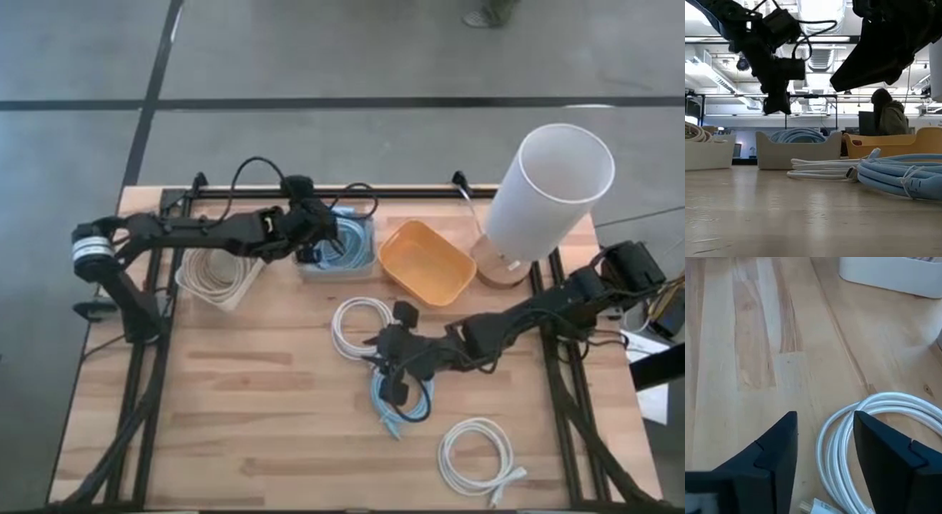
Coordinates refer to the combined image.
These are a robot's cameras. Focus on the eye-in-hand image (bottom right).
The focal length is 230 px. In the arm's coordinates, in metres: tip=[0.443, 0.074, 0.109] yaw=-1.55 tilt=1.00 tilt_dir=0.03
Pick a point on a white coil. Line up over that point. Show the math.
White coil: pixel (913, 406)
Spot straight below the gripper: (822, 485)
Offset right in the picture ≈ 0.100 m
Offset up in the picture ≈ 0.080 m
Picture right, in the arm's axes = (cos(yaw), sin(yaw)) = (cos(-1.55), sin(-1.55)) = (0.021, -1.000)
Picture up, in the arm's axes = (-sin(yaw), cos(yaw)) = (1.000, 0.021)
Move = offset right × picture right + offset up × picture up = 0.100 × (0.021, -1.000) + 0.080 × (1.000, 0.021) = (0.082, -0.098) m
Goal = tip + move = (0.443, 0.074) + (0.082, -0.098) = (0.525, -0.024) m
Length of the move = √(0.082² + (-0.098)²) = 0.128 m
Lined up already (within 0.02 m)? 0.128 ≥ 0.02, so no
